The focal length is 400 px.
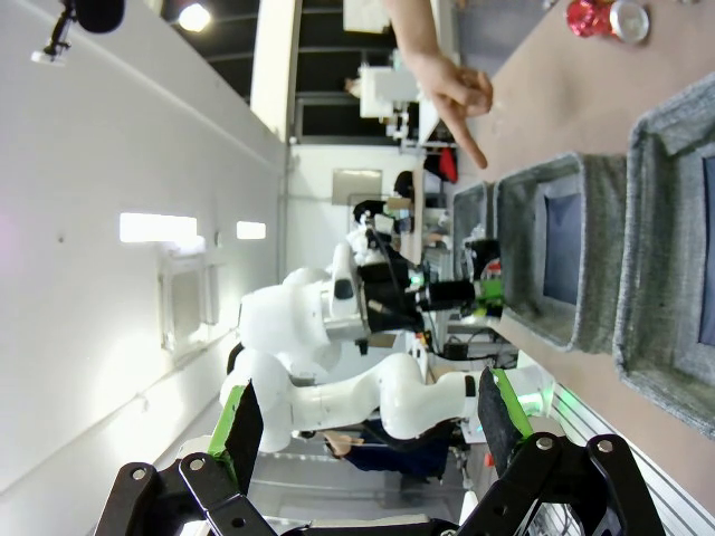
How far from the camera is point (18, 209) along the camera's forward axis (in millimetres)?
1377

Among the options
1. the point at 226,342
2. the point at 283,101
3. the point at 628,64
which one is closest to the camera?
the point at 628,64

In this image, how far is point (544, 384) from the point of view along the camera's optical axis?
87.8cm

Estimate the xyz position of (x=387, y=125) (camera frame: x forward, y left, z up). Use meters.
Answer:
(5.273, -0.439, 2.077)

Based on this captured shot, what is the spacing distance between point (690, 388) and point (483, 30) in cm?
402.3

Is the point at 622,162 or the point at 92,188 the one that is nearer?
the point at 622,162

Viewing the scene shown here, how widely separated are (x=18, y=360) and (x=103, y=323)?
0.675 meters

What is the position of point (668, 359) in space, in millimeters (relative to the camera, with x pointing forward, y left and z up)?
(284, -280, -71)

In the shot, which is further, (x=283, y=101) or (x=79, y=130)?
(x=283, y=101)

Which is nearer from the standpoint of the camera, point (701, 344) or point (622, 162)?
point (701, 344)

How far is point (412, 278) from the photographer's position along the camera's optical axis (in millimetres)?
515

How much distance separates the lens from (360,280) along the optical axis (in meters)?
0.498

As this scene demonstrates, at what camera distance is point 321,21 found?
544.7 centimetres

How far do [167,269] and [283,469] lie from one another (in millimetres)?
2638

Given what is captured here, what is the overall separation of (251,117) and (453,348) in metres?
3.237

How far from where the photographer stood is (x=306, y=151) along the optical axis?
556.1cm

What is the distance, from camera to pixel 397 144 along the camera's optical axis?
5.521 meters

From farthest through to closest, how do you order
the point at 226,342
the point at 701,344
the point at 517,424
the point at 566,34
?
the point at 226,342
the point at 566,34
the point at 701,344
the point at 517,424

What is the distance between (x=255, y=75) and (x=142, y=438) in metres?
4.888

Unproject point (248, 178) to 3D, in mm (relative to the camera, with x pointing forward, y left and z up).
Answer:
(4188, 1132, 1078)

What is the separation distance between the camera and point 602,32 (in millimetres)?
341

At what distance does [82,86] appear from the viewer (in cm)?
165.9

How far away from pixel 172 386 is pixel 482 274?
112.66 inches
